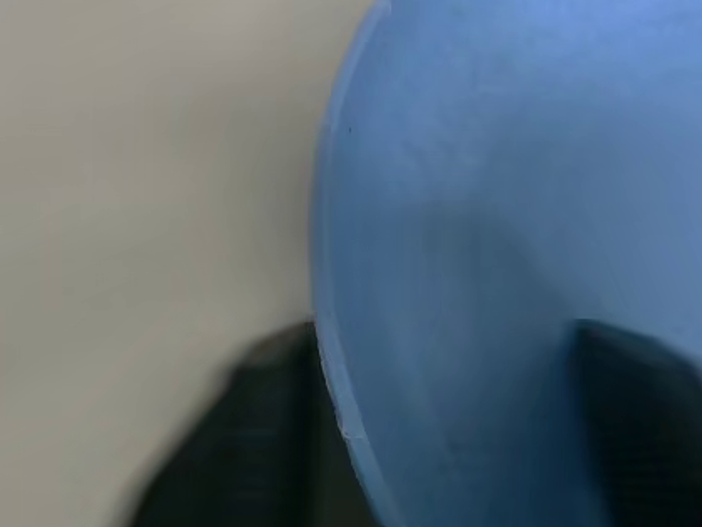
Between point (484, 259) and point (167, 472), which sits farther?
point (484, 259)

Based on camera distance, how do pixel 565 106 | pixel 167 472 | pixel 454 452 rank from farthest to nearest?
1. pixel 565 106
2. pixel 454 452
3. pixel 167 472

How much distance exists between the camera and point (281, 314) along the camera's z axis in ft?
0.306

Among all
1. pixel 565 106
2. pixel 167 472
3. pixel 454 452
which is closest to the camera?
pixel 167 472

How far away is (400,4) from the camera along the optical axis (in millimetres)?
117

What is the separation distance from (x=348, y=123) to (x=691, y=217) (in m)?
0.063

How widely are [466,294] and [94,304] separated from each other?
57 mm

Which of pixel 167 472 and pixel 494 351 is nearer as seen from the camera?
pixel 167 472

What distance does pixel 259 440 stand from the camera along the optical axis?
7.4cm

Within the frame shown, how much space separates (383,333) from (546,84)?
59 millimetres

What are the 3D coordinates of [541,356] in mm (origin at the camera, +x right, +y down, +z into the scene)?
(30, 15, 102)

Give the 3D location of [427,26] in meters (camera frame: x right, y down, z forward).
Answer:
(0.014, -0.042, 0.118)

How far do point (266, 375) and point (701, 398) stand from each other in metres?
0.051

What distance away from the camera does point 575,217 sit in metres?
0.114

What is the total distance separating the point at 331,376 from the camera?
0.092 meters

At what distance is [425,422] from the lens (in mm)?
94

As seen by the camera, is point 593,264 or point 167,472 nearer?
point 167,472

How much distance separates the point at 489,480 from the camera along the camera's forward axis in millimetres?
92

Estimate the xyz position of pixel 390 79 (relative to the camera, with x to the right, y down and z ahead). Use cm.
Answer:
(0.7, -3.1, 11.4)

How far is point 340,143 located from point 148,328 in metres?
0.041

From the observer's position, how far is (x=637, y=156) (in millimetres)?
120

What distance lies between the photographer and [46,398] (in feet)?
0.317

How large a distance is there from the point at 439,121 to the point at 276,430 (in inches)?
2.52
